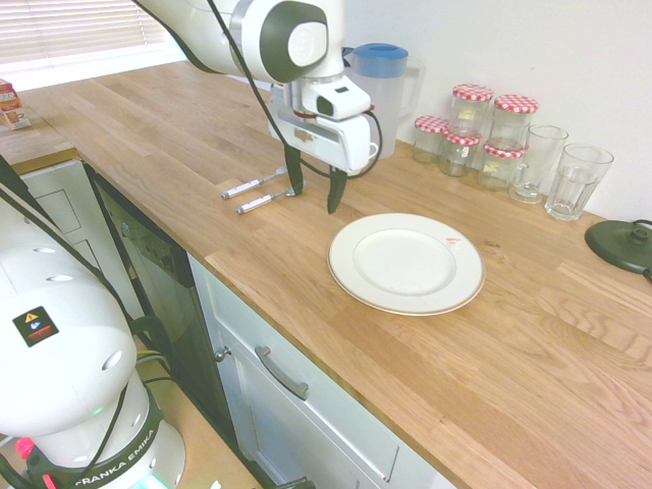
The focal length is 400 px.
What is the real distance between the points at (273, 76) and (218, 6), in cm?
9.6
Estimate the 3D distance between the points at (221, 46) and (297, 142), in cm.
20.0
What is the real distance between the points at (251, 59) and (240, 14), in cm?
4.5
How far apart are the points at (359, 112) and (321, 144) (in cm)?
7.9
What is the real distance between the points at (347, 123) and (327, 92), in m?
0.049
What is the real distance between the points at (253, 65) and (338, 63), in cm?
13.6
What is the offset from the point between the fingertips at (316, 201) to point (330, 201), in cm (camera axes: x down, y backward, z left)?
0.5, 4.9, -2.4
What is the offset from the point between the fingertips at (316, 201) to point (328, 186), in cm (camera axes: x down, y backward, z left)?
-1.6, 6.1, -2.1
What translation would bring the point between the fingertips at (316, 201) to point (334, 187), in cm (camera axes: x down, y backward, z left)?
-1.3, 7.1, -3.0
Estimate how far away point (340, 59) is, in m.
0.541
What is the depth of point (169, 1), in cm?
42.8
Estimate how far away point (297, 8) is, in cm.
42.7
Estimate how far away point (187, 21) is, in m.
0.459
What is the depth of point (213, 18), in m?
0.450
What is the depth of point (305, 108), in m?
0.553
